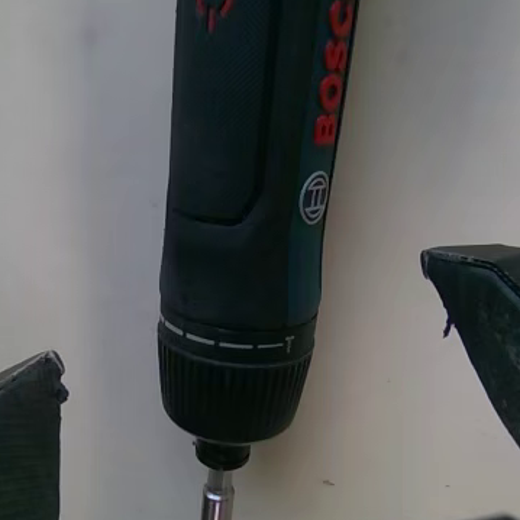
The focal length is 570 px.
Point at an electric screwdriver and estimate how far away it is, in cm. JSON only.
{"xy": [257, 170], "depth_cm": 10.9}
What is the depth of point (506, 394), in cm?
8.1
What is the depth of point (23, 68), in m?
0.158
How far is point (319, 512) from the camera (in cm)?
15.9
